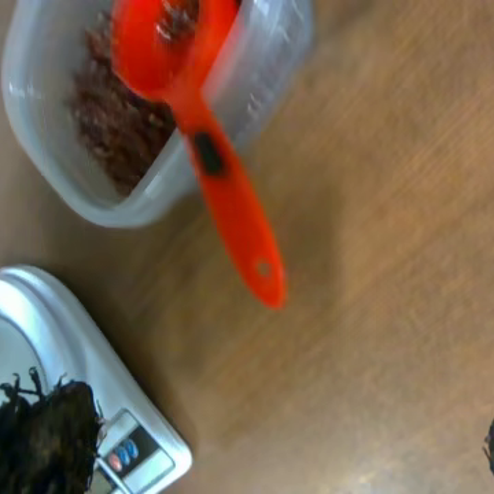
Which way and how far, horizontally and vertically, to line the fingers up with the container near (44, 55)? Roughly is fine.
Left: 5 in / up: 3 in.

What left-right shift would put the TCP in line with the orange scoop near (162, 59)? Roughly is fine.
Left: 2 in.

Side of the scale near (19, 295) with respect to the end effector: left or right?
Left.

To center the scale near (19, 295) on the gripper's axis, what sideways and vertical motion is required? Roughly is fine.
Left: 8 in / down: 4 in.

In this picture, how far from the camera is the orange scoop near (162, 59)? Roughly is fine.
~7 in.

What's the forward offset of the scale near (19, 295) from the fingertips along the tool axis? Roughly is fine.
~8 in.

